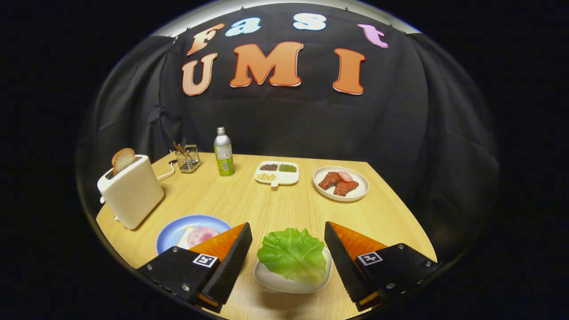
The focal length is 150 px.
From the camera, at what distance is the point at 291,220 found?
344 mm

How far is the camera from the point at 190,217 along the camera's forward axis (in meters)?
0.27

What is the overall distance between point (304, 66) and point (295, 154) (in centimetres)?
53.4

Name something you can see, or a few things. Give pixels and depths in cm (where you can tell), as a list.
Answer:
- brown-crusted bread slice [122, 159]
- pink ham round [201, 236]: 23.1 cm
- pale wooden table [249, 200]: 40.7 cm
- crinkled green lettuce leaf [292, 254]
- white toaster [131, 191]
- small white oval tray [284, 281]

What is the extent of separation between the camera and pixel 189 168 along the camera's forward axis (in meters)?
0.50

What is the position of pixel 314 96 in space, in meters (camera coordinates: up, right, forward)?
(0.381, 0.125, 0.610)

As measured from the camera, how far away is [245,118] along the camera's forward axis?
0.71 m

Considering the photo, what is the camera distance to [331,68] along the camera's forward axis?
517 mm

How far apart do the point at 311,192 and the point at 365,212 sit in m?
0.19

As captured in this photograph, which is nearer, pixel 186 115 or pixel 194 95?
pixel 194 95

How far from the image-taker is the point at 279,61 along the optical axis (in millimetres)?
516

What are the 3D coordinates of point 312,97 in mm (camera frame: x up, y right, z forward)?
(374, 117, 615)

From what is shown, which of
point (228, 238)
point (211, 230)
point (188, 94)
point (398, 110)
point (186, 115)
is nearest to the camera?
point (228, 238)

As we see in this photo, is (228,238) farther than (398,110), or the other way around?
(398,110)

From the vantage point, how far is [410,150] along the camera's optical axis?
648 millimetres

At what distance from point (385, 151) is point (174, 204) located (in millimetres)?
1013

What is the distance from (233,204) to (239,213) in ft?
0.15

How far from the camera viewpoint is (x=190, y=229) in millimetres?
241
